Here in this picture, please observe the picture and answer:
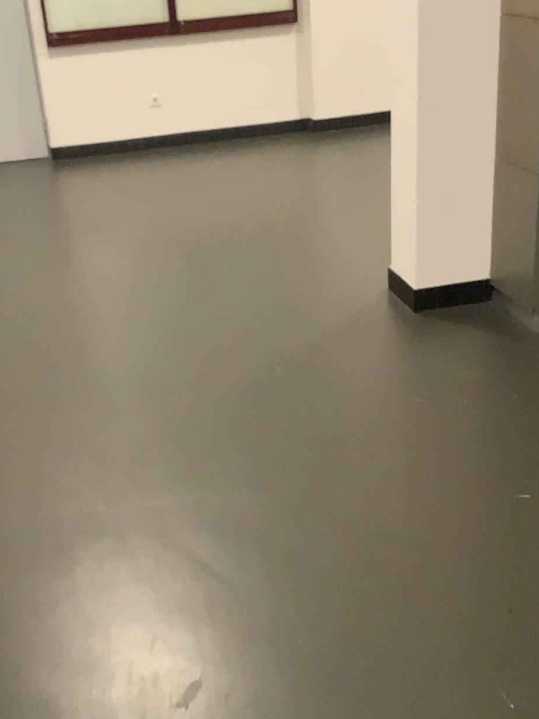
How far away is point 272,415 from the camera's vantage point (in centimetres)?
300

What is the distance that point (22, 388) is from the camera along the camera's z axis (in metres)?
3.29

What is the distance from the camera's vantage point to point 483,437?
9.23 ft

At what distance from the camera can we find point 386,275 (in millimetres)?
4125

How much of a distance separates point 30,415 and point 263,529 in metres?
1.05

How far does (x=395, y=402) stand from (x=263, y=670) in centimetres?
125

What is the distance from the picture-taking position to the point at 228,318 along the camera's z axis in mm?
3737

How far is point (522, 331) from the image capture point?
3.48 meters

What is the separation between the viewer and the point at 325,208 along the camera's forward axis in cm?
500

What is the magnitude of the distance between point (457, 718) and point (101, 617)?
2.69 ft

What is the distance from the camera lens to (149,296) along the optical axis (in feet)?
13.2

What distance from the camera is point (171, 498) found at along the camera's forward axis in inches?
103

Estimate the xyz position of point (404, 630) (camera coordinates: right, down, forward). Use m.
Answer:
(0.29, 0.59, 2.07)

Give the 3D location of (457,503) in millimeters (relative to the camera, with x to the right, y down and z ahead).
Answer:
(495, 380, 2515)

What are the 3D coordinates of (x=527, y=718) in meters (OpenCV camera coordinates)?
(0.49, 0.69, 1.83)

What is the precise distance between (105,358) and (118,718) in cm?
177
